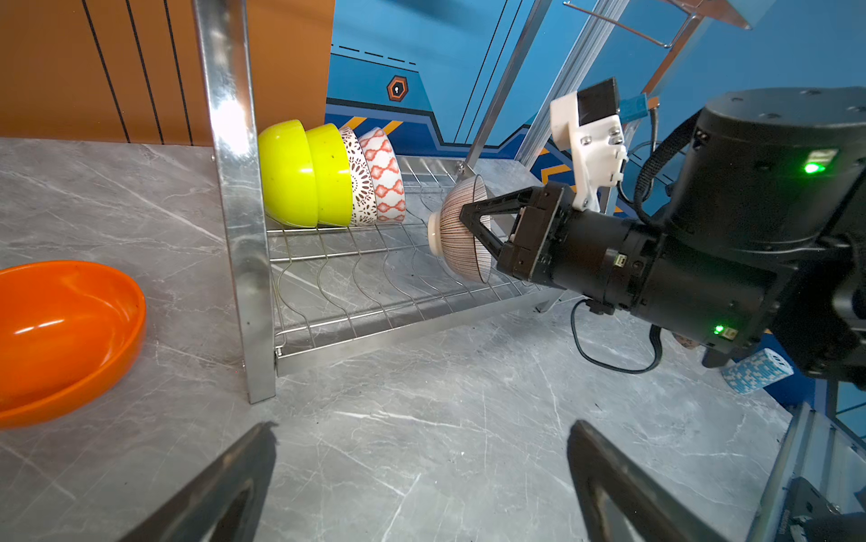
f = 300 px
In this image, how far are the gripper's fingertips from the glossy orange bowl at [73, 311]? [cm]

30.0 cm.

